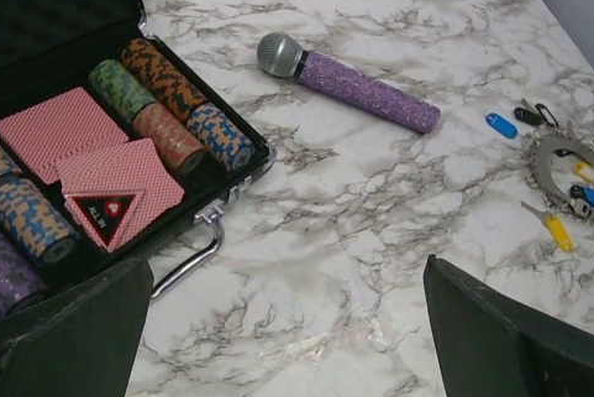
The breadth of the purple microphone is about 39 mm.
Of the purple microphone and the blue-capped key located at (499, 123), nearest the camera position is the purple microphone.
The yellow-capped key located at (552, 221) has a depth from the camera of 617 mm.
Tip to tip, the purple microphone measures about 236 mm.
